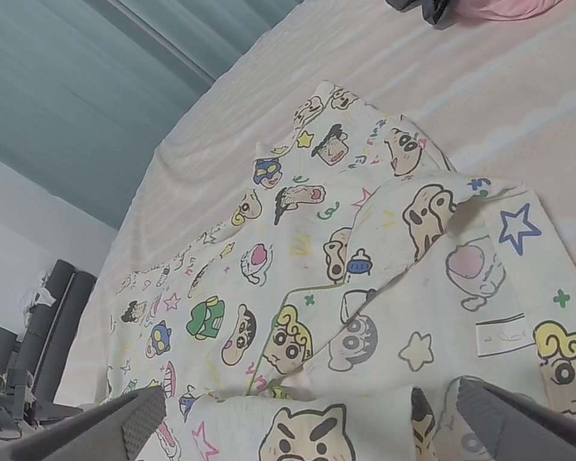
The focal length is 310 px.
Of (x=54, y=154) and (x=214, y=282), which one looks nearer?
(x=214, y=282)

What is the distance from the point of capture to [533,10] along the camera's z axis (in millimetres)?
195

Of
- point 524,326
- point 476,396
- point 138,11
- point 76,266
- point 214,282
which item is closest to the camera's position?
point 476,396

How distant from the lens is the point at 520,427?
5.5 cm

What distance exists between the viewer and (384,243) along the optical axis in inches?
7.79

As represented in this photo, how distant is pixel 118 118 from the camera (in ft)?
5.62

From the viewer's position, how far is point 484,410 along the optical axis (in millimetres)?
73

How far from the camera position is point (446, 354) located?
0.14 meters

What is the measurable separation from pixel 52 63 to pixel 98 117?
0.43m

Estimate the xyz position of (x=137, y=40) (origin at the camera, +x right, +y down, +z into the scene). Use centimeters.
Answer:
(-77.7, -97.2, 137.4)

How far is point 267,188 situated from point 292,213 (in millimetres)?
80

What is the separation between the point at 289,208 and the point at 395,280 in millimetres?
128

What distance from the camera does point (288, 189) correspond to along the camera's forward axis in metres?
0.31

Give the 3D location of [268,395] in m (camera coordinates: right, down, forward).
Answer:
(-0.014, 0.118, 0.209)

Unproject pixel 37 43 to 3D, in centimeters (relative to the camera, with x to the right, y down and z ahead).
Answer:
(-138.9, -102.4, 128.6)

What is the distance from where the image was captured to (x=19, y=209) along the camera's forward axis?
6.256ft

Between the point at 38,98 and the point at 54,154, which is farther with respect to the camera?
the point at 54,154

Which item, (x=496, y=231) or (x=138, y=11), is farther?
(x=138, y=11)

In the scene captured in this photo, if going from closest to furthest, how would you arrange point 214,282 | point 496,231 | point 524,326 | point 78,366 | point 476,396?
point 476,396, point 524,326, point 496,231, point 214,282, point 78,366

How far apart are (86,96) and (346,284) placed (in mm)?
2016

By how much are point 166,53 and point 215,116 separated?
3.045 feet

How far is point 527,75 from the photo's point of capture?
0.598 ft

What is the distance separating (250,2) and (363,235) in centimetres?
151.9
